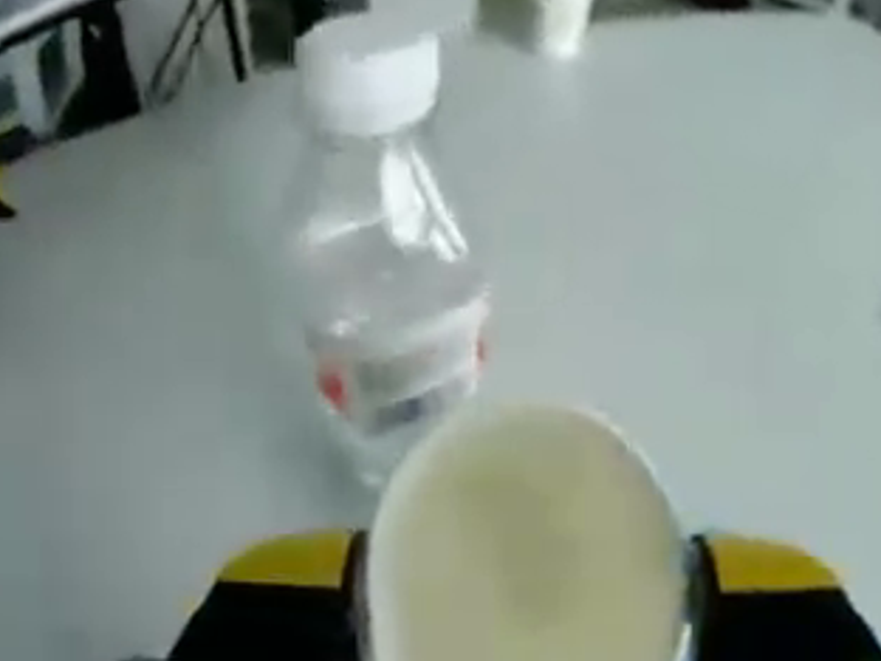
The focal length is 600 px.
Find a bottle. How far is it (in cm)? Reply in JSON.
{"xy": [379, 272], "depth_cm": 13.8}
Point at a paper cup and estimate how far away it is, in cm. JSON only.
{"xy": [526, 580], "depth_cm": 9.7}
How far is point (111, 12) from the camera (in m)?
1.333
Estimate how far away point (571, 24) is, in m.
0.516
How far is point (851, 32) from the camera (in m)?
0.754
